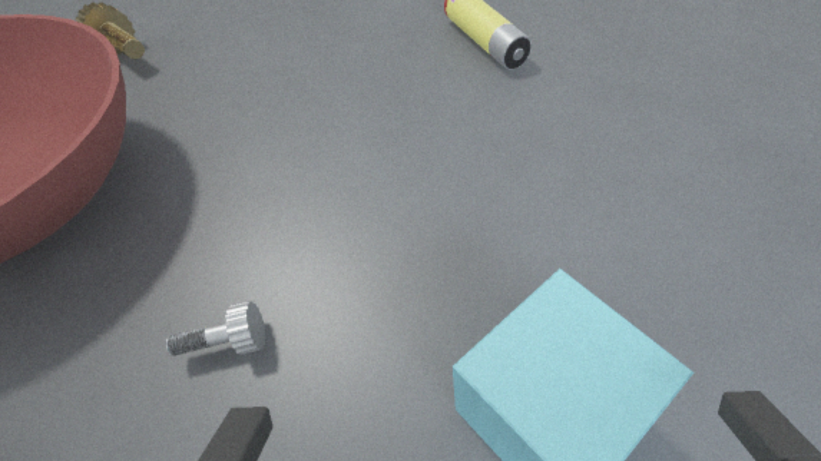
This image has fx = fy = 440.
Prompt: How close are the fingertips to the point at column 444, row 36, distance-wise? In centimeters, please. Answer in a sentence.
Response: The gap from the gripper tips to the point at column 444, row 36 is around 26.3 centimeters.

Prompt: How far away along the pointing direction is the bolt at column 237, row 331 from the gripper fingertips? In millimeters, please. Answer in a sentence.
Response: The forward distance from the fingertips along the gripper's axis to the bolt at column 237, row 331 is 55 millimeters.

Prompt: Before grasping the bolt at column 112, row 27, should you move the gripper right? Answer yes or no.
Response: No

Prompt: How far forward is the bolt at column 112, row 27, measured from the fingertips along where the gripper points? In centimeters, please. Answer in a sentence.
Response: Along where the gripper points, the separation between its tips and the bolt at column 112, row 27 is 22.7 centimeters.

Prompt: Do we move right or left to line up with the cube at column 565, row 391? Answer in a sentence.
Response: To reach the cube at column 565, row 391, the hand has to go right.

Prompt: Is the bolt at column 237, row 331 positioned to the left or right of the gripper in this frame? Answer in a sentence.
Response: Measured against the claw, the bolt at column 237, row 331 lies left.

